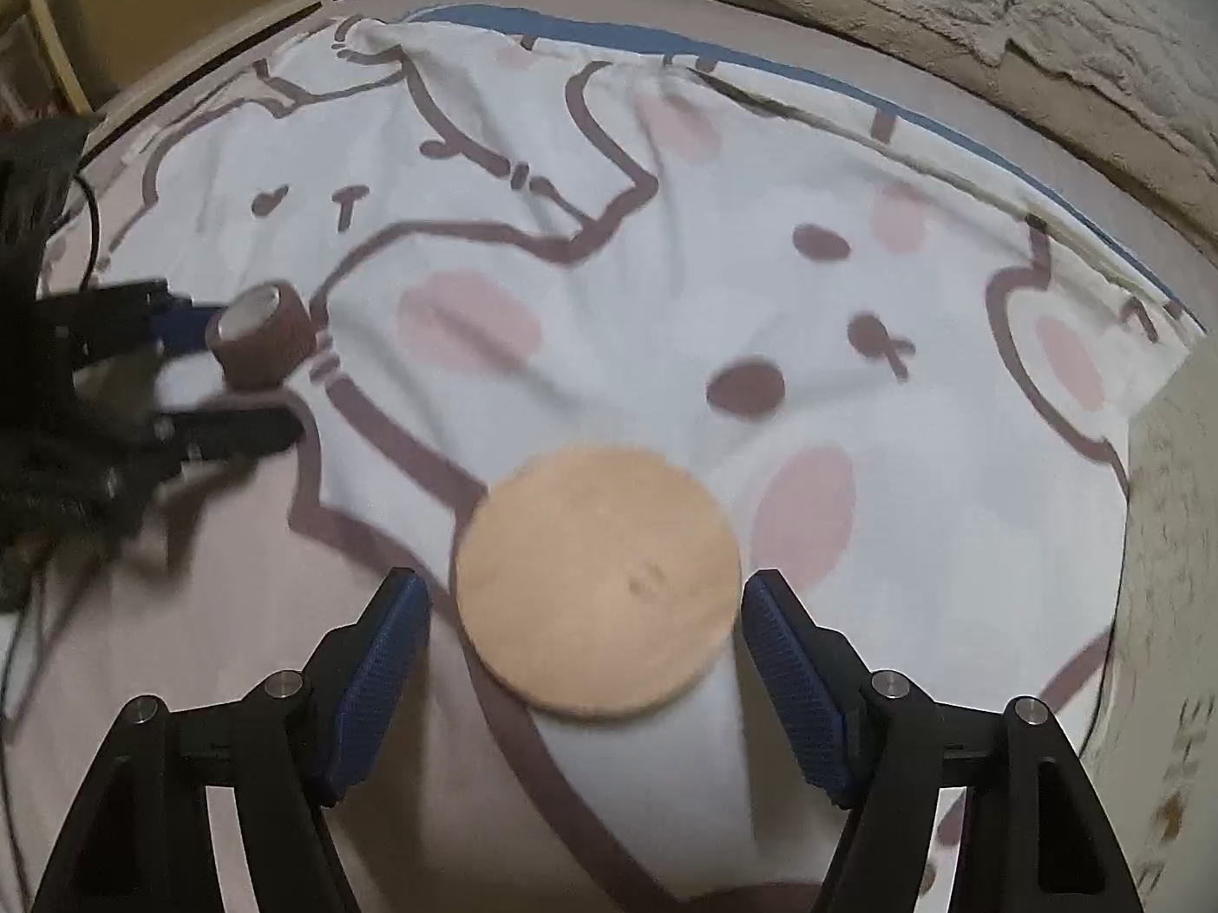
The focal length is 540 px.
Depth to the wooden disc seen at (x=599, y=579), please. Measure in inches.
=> 4.7 in
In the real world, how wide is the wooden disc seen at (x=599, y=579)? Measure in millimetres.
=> 67 mm
